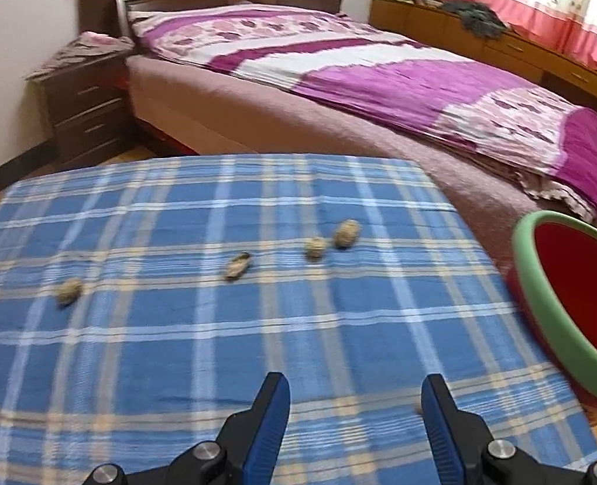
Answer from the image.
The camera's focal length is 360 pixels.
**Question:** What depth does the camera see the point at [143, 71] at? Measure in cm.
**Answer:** 134 cm

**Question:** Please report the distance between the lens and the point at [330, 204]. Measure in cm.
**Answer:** 36 cm

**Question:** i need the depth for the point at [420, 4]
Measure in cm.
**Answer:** 269 cm

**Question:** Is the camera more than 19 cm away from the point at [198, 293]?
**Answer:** Yes

